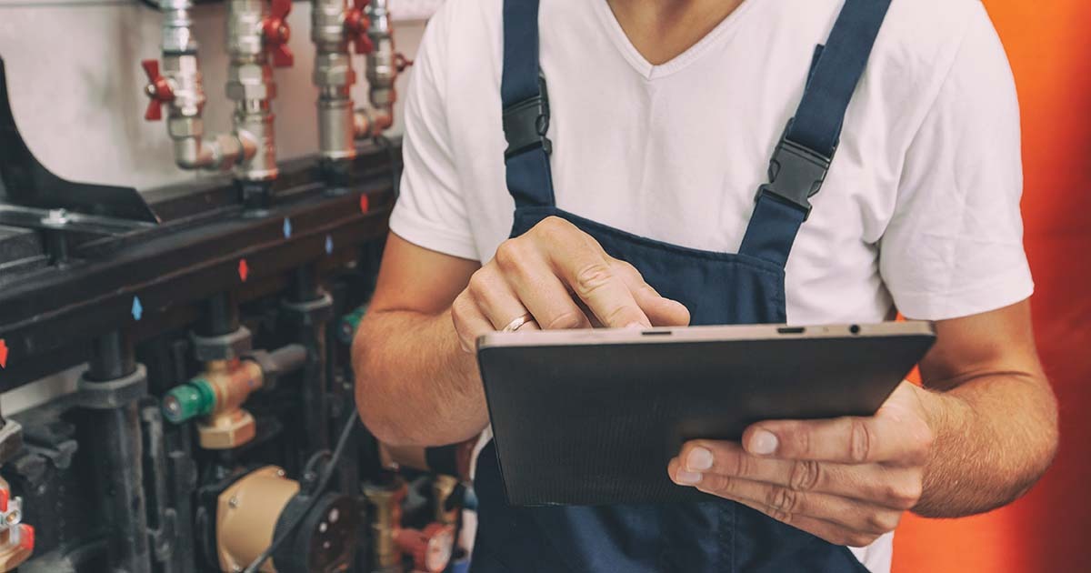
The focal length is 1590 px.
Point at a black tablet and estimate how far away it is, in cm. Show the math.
Position in the image: (667, 397)
Edges: (495, 430), (929, 345)
Size in the image = sqrt((929 - 495)**2 + (430 - 345)**2) = 442 px
True size ~ 22.9 cm
Depth = focal length * true size / size in the image = 1590 * 22.9 / 442 = 82.4 cm
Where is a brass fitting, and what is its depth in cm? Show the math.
Position in the image: (217, 403)
Edges: (175, 422), (260, 366)
Size in the image = sqrt((260 - 175)**2 + (422 - 366)**2) = 102 px
True size ~ 8.7 cm
Depth = focal length * true size / size in the image = 1590 * 8.7 / 102 = 135.6 cm
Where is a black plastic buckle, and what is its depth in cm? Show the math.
Position in the image: (795, 174)
Edges: (790, 124), (803, 219)
Size in the image = sqrt((803 - 790)**2 + (219 - 124)**2) = 96 px
True size ~ 6.0 cm
Depth = focal length * true size / size in the image = 1590 * 6.0 / 96 = 99.4 cm
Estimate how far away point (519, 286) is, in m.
0.89
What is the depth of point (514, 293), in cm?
90.0
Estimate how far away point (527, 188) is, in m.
1.05
